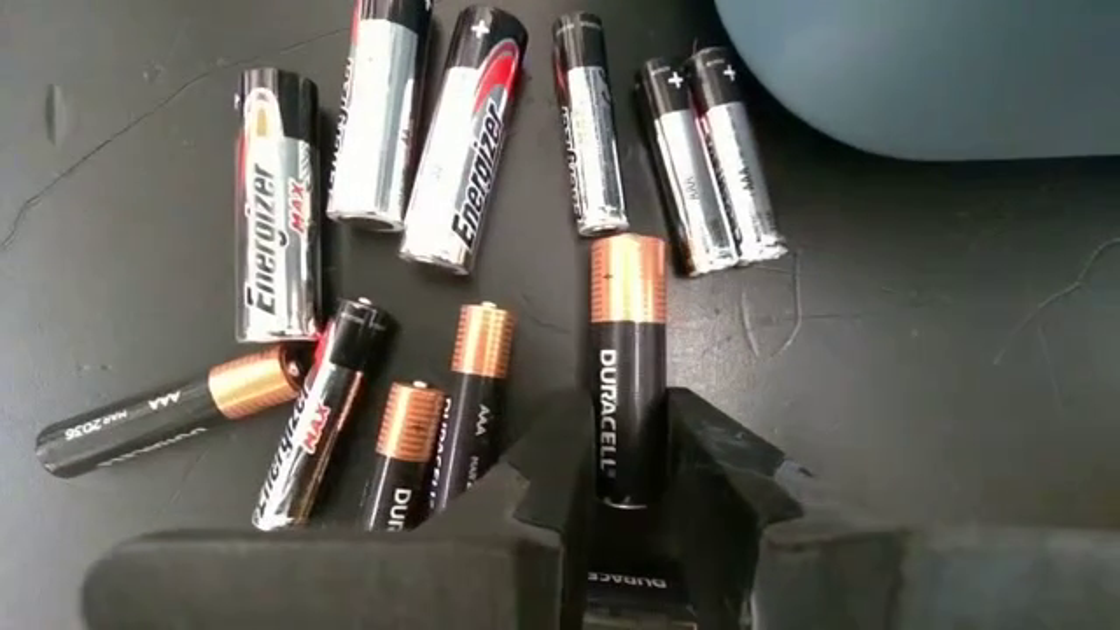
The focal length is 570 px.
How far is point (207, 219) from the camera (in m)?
0.109
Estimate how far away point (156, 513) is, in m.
0.104
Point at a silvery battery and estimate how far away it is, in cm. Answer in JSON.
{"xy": [277, 102], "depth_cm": 10.4}
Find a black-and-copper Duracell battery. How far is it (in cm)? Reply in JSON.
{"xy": [251, 384], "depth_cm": 9.9}
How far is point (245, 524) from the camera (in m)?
0.105
